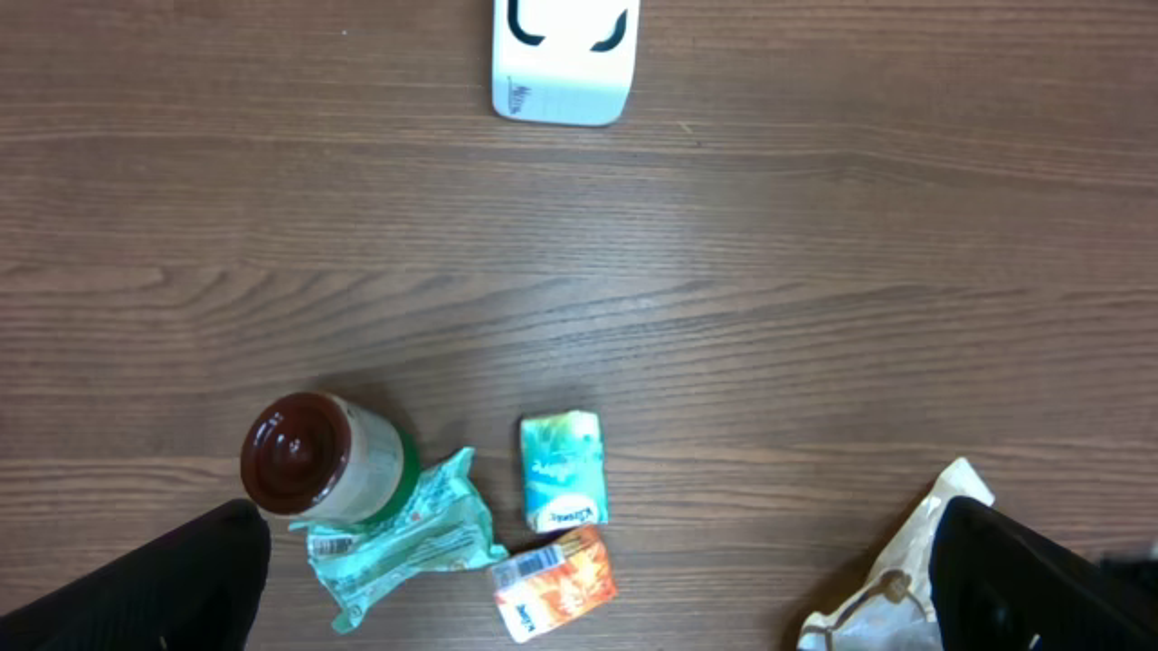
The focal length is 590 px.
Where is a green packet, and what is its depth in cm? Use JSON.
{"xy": [436, 539], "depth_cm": 36.3}
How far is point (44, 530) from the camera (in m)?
0.364
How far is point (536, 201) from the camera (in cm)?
41.7
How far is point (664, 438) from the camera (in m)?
0.418
